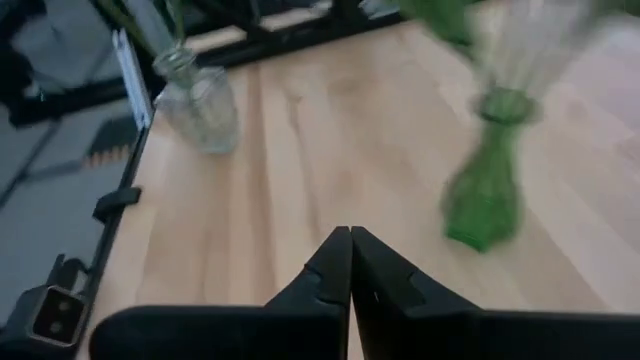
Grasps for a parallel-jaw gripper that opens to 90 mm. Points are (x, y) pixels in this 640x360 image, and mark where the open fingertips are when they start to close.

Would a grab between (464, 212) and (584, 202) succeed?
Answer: No

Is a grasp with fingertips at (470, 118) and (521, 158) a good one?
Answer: Yes

